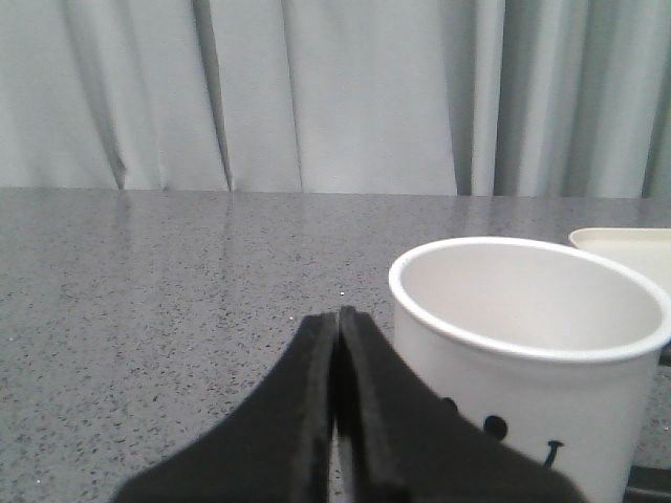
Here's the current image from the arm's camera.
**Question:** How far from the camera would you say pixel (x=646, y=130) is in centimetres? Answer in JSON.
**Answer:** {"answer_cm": 59.0}

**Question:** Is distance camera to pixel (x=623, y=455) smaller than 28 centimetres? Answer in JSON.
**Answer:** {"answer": true}

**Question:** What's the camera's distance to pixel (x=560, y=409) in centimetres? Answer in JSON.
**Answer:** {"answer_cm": 14.0}

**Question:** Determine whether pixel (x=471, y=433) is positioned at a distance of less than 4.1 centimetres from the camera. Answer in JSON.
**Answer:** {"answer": false}

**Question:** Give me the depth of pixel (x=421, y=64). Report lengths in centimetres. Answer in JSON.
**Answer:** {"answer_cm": 56.9}

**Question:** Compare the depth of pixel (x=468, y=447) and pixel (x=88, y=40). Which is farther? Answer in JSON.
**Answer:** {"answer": "pixel (x=88, y=40)"}

